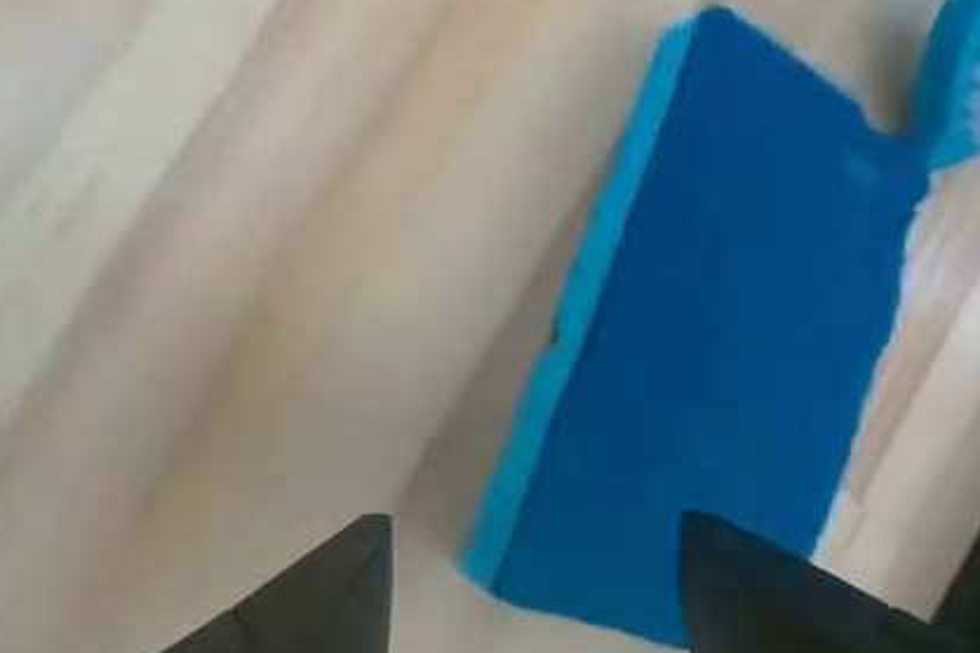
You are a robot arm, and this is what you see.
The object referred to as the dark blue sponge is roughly 10.3 cm long.
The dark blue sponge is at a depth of 13.2 cm.
